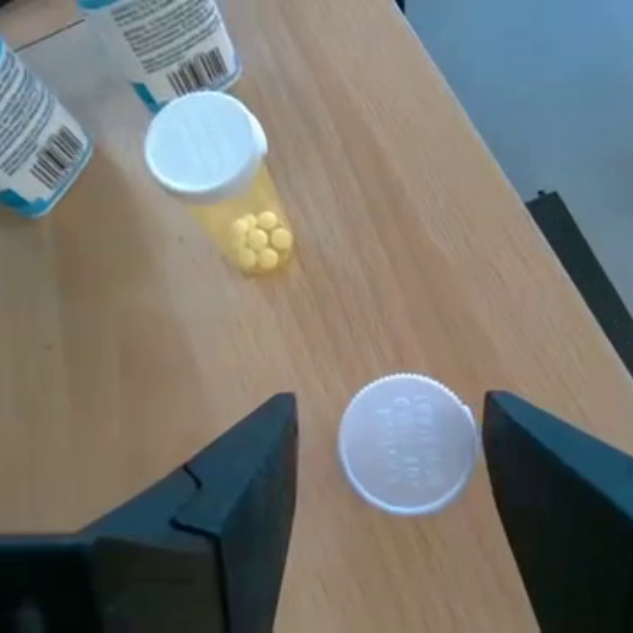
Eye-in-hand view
Should a centred tool travel towards or away from the right side of the frame to grab the yellow bottle at 206,141?

away from

Of right or left, which half of the picture lacks the yellow bottle at 206,141?

right

